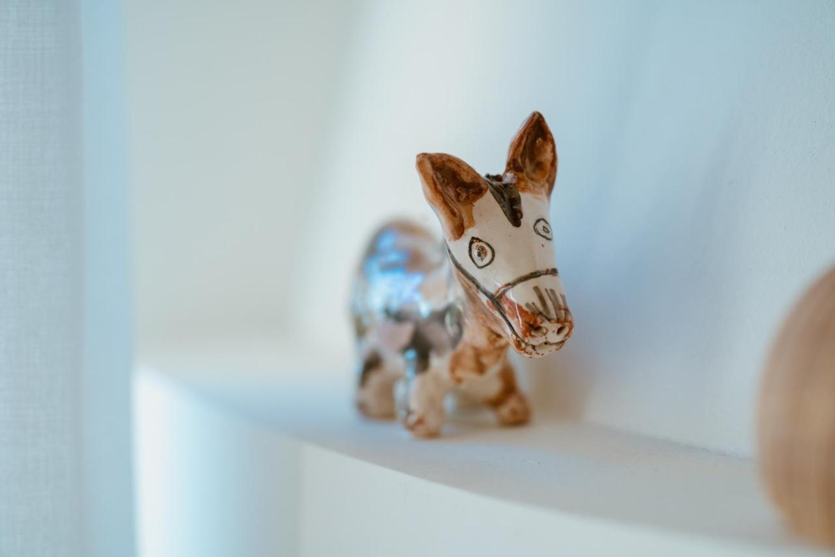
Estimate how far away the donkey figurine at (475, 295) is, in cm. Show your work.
Opposite edges: (528, 117), (526, 424)
Physical size: about 7.9 cm
Apparent size = sqrt((528 - 526)^2 + (424 - 117)^2) = 307 px
Focal length: about 1310 px
Depth = focal length * physical size / apparent size = 1310 * 7.9 / 307 = 33.7 cm
